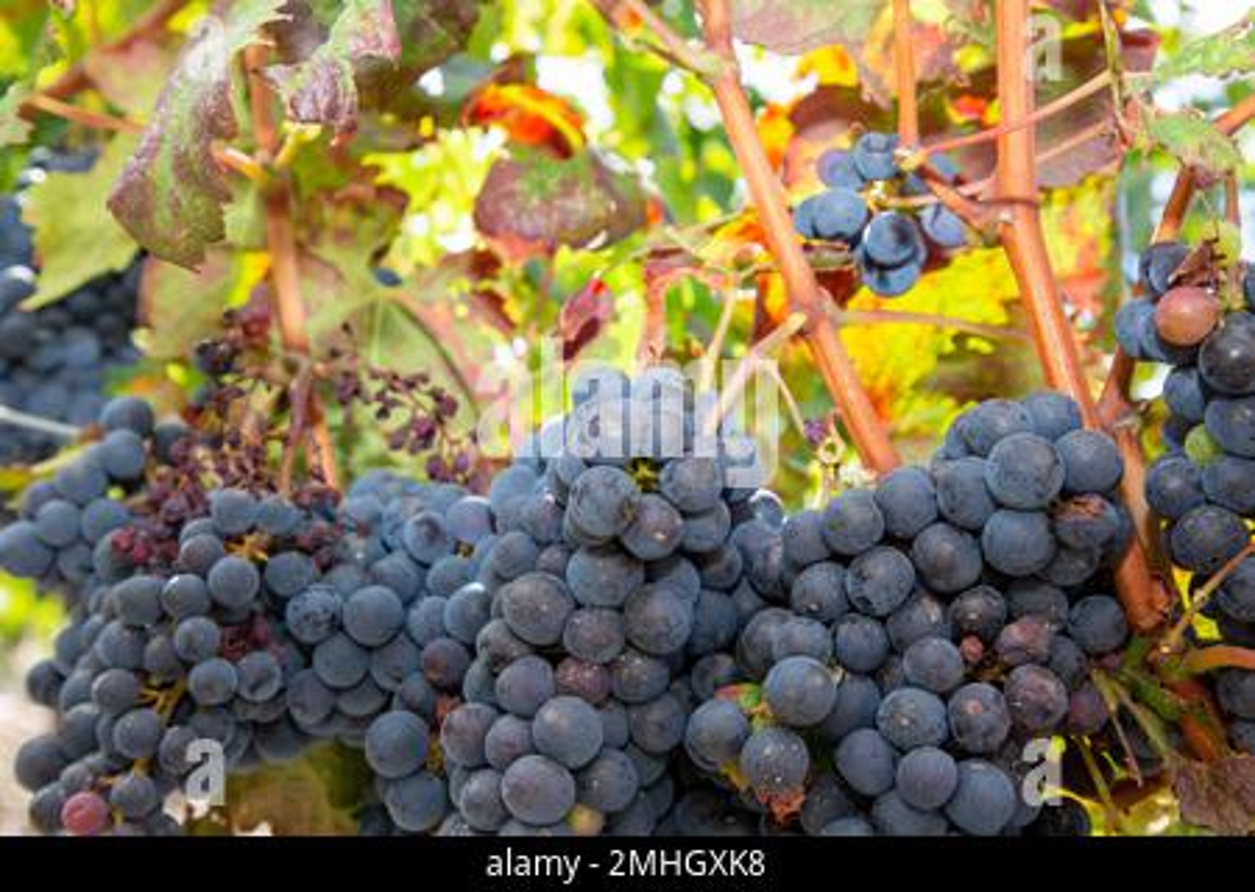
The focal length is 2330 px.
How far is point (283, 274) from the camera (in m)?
0.615
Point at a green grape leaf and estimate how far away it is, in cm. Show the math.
Pixel: (76, 227)
Edge pixels: (46, 305), (121, 135)
Apparent span = √((121 − 46)² + (305 − 135)²) = 186 px
True span ≈ 5.2 cm
Distance = focal length × true span / apparent span = 2330 × 5.2 / 186 = 65.1 cm
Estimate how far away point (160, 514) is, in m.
0.543
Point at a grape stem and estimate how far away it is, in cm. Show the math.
Pixel: (285, 268)
Edge pixels: (252, 51), (330, 486)
Apparent span = √((330 − 252)² + (486 − 51)²) = 442 px
True span ≈ 11.7 cm
Distance = focal length × true span / apparent span = 2330 × 11.7 / 442 = 61.7 cm
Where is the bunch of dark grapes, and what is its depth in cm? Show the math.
Pixel: (603, 614)
Edge pixels: (525, 832), (681, 380)
Apparent span = √((681 − 525)² + (832 − 380)²) = 478 px
True span ≈ 9.6 cm
Distance = focal length × true span / apparent span = 2330 × 9.6 / 478 = 46.8 cm
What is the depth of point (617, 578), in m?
0.460
